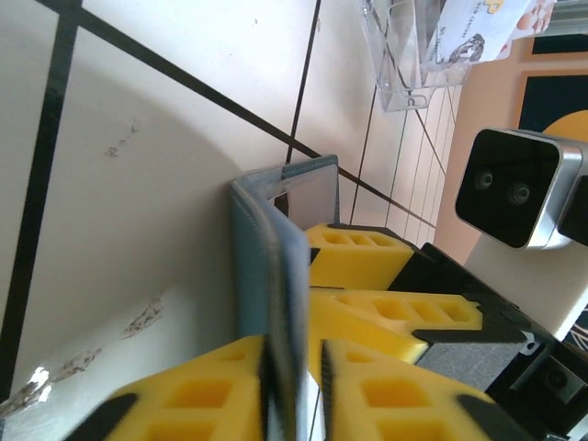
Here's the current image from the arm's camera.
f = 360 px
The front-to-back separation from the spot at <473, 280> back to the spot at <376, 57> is 9 cm.
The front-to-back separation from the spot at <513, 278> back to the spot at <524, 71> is 55 cm.
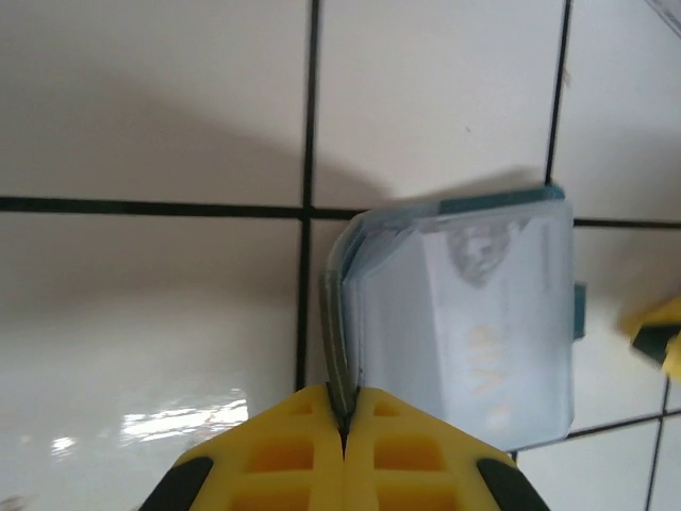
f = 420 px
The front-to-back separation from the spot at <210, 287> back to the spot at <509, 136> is 3 cm.
